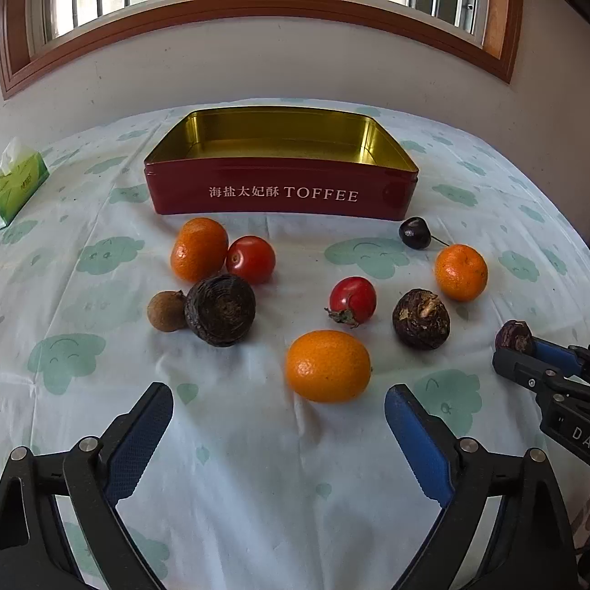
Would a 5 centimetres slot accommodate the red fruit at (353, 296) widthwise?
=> Yes.
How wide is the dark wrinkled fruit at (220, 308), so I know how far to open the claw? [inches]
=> 1.5 inches.
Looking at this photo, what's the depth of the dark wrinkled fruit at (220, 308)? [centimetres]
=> 14.3 centimetres.
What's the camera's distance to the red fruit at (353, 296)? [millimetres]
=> 150 millimetres.
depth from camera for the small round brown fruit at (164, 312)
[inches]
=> 5.7 inches.
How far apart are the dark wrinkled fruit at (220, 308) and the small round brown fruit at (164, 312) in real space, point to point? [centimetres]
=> 3.3 centimetres.
